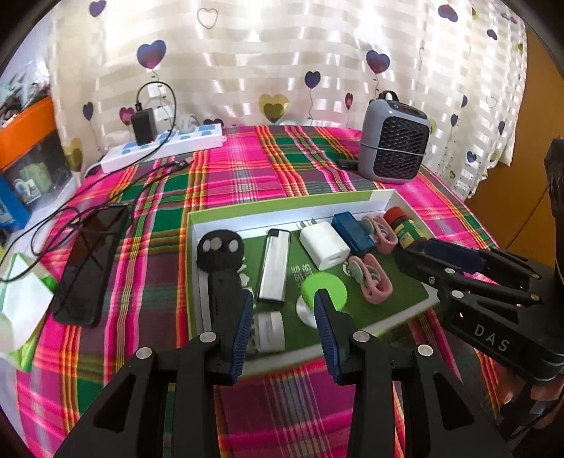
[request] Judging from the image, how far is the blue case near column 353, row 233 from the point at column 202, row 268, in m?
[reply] distance from the blue case near column 353, row 233 to the point at column 202, row 268 is roughly 0.148 m
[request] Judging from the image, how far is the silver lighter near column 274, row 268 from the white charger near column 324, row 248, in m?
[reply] distance from the silver lighter near column 274, row 268 to the white charger near column 324, row 248 is roughly 0.047 m
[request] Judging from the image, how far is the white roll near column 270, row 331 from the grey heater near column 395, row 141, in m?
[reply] distance from the white roll near column 270, row 331 to the grey heater near column 395, row 141 is roughly 0.288 m
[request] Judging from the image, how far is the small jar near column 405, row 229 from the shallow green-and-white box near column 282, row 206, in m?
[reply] distance from the small jar near column 405, row 229 to the shallow green-and-white box near column 282, row 206 is roughly 0.132 m
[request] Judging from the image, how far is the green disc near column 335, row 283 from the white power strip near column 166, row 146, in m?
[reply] distance from the green disc near column 335, row 283 to the white power strip near column 166, row 146 is roughly 0.361 m
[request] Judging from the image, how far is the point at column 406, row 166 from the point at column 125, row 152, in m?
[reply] distance from the point at column 406, row 166 to the point at column 125, row 152 is roughly 0.491 m
